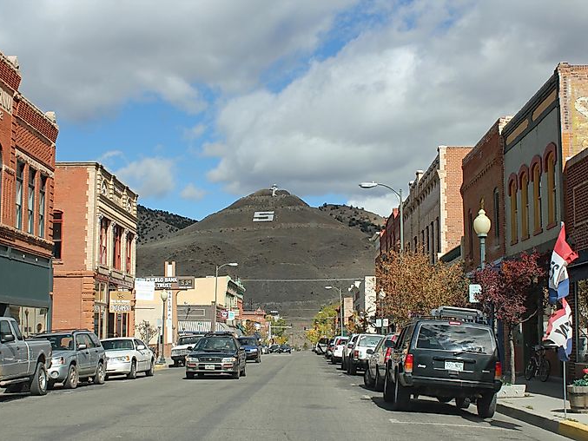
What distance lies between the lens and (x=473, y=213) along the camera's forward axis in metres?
37.8

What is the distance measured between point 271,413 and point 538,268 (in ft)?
28.2

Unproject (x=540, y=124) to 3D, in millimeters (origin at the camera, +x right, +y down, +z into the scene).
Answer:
(7916, -3080, 27463)

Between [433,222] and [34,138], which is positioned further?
[433,222]

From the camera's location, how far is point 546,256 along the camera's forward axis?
2250 centimetres

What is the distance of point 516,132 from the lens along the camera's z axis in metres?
30.8

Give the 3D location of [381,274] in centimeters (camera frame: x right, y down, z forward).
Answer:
(453, 280, 4413)

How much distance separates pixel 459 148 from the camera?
47.9 metres

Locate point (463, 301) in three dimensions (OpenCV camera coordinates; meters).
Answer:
(6.71, 3.22, 33.89)

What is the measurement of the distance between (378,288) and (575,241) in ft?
82.6

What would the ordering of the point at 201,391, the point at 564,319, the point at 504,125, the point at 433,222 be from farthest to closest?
the point at 433,222 → the point at 504,125 → the point at 201,391 → the point at 564,319

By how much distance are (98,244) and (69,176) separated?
4.21 m

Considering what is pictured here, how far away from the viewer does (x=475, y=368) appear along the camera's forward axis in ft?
55.7

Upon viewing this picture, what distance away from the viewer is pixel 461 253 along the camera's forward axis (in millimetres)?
42028

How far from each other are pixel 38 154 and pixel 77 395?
766 inches

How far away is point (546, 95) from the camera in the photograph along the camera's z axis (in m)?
26.6

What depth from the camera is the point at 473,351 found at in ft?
56.3

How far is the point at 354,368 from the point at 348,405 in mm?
17844

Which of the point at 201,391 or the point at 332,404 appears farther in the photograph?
the point at 201,391

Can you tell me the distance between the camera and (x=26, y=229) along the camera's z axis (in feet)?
122

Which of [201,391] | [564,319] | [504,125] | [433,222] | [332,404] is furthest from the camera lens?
[433,222]

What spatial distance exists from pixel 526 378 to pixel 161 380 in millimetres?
12481

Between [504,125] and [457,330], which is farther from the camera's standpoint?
[504,125]
